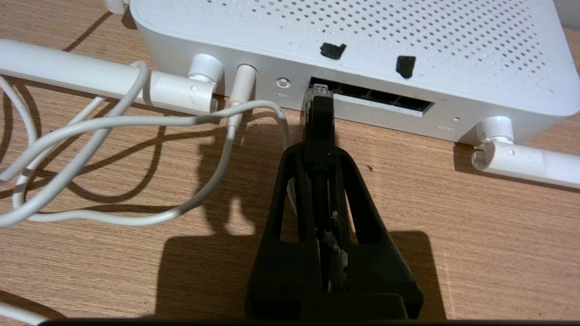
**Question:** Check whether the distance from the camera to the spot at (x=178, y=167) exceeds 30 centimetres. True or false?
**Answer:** false

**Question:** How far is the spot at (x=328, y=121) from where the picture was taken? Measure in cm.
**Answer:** 11.2 centimetres

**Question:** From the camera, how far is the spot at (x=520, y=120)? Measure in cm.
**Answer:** 12.5 centimetres

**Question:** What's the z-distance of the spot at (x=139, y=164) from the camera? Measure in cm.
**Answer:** 12.1 centimetres

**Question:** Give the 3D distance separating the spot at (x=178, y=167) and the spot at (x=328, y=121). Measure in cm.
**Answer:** 6.5 centimetres

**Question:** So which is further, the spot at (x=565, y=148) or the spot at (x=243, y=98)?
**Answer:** the spot at (x=565, y=148)

